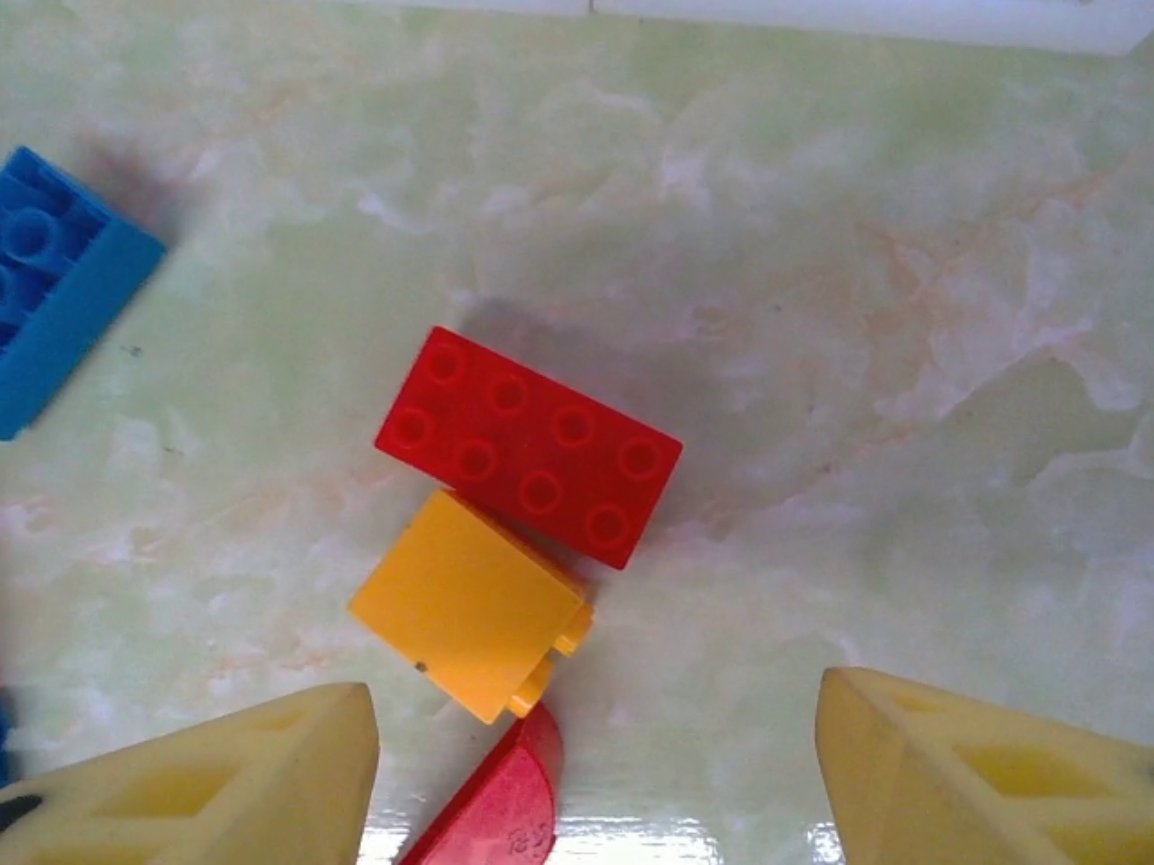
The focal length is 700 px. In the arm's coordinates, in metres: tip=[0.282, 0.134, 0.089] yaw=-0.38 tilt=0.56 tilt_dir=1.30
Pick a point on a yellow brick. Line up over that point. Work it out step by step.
Yellow brick: pixel (462, 595)
Going straight down, the gripper lands at: (614, 620)
Gap right in the image ≈ -0.030 m
Gap up in the image ≈ 0.010 m
Image right, in the arm's axes = (cos(yaw), sin(yaw)) = (cos(-0.38), sin(-0.38)) = (0.929, -0.371)
Image up, in the arm's axes = (-sin(yaw), cos(yaw)) = (0.371, 0.929)
Move = gap right × image right + gap up × image up = -0.030 × (0.929, -0.371) + 0.010 × (0.371, 0.929) = (-0.024, 0.020) m
Target = tip + move = (0.282, 0.134) + (-0.024, 0.020) = (0.258, 0.154) m
Length of the move = √((-0.024)² + 0.020²) = 0.031 m
Lined up to begin with (within 0.02 m)? 0.031 ≥ 0.02, so no
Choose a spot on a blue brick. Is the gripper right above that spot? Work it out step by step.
Blue brick: pixel (74, 260)
Going straight down, the gripper lands at: (614, 620)
Gap right in the image ≈ -0.128 m
Gap up in the image ≈ 0.090 m
Image right, in the arm's axes = (cos(yaw), sin(yaw)) = (cos(-0.38), sin(-0.38)) = (0.929, -0.371)
Image up, in the arm's axes = (-sin(yaw), cos(yaw)) = (0.371, 0.929)
Move = gap right × image right + gap up × image up = -0.128 × (0.929, -0.371) + 0.090 × (0.371, 0.929) = (-0.086, 0.131) m
Target = tip + move = (0.282, 0.134) + (-0.086, 0.131) = (0.196, 0.265) m
Length of the move = √((-0.086)² + 0.131²) = 0.157 m
Lined up (within 0.02 m)? 0.157 ≥ 0.02, so no
